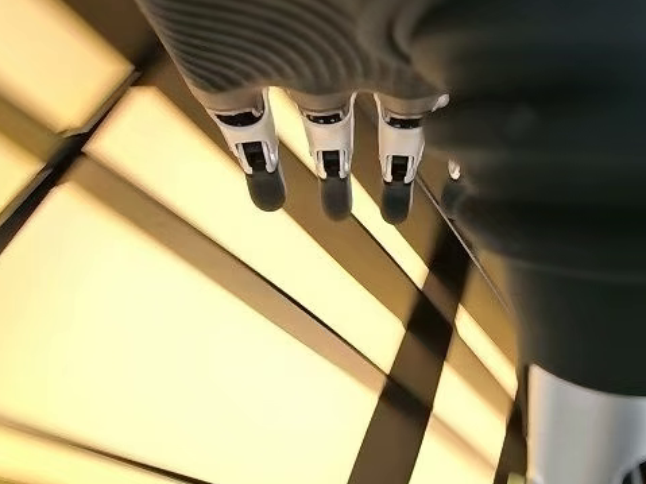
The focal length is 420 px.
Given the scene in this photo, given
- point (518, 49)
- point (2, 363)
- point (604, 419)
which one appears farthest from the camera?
point (2, 363)

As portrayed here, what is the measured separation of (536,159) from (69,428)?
356 millimetres

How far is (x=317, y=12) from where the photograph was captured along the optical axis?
7.3cm

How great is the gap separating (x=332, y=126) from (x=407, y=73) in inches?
3.06

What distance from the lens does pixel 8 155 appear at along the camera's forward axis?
29.3 cm

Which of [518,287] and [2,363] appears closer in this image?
[518,287]

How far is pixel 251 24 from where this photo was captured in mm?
81

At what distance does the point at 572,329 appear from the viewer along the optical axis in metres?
0.074

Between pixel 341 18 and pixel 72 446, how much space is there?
0.352 meters

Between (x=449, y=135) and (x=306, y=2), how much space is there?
30mm

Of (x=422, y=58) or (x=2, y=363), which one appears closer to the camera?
(x=422, y=58)

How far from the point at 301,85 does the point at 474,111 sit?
0.132 ft

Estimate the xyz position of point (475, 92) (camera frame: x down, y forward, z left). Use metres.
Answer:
(-0.022, 0.064, -0.022)

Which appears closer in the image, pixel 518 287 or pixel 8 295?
pixel 518 287

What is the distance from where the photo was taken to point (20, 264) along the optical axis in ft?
0.962

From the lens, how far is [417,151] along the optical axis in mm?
172

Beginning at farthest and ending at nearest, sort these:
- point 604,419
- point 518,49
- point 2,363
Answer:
point 2,363, point 604,419, point 518,49

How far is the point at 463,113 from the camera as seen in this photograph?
6.7 centimetres

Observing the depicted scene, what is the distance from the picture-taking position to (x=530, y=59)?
56 millimetres

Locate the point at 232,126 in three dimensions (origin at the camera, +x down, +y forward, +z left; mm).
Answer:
(-36, 143, 28)

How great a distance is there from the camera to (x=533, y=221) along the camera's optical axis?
6.7cm

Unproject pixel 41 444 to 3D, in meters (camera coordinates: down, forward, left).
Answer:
(0.140, 0.295, 0.194)

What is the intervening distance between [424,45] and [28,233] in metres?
0.312
